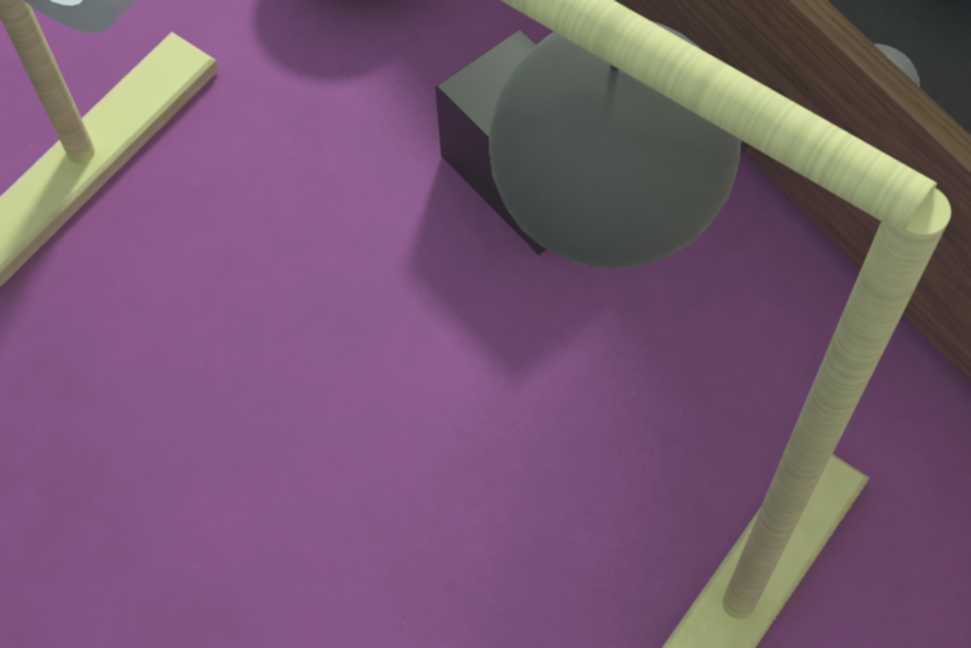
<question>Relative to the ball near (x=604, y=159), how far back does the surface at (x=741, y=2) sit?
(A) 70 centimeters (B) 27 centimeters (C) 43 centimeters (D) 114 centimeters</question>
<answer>(B)</answer>
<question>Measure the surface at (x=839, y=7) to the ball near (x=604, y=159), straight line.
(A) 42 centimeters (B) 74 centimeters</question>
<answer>(A)</answer>
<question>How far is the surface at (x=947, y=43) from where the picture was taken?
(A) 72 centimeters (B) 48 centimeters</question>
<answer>(A)</answer>
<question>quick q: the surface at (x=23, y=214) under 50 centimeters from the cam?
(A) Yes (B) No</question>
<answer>(B)</answer>
